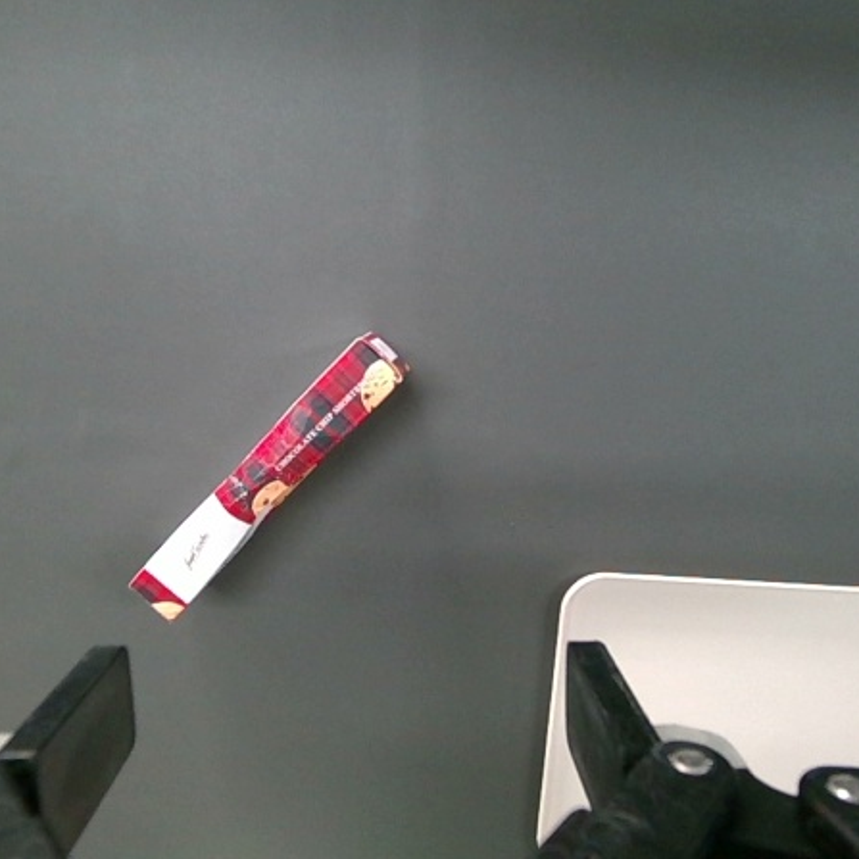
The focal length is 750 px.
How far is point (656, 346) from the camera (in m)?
0.559
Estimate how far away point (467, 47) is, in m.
0.526
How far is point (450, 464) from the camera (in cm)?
57.5
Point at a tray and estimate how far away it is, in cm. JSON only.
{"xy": [777, 675], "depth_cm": 59.8}
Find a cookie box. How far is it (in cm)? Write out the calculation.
Location: (281, 469)
Edge pixels: (148, 601), (391, 347)
Size in the image = sqrt((391 - 148)**2 + (601 - 347)**2) = 352 px
Real size ~ 23.9 cm
Depth = focal length * real size / size in the image = 750 * 23.9 / 352 = 50.9 cm
